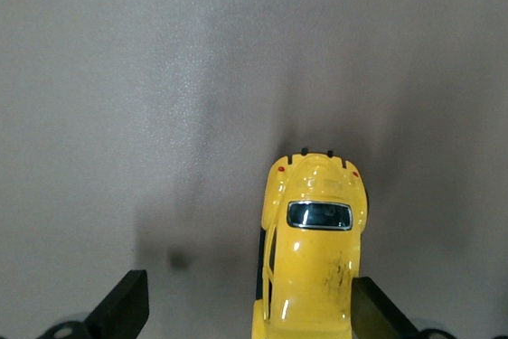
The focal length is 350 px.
Work out how far the gripper fingertips are from the yellow beetle car near (310, 269). Use cm.
Answer:
Something like 3.9 centimeters.
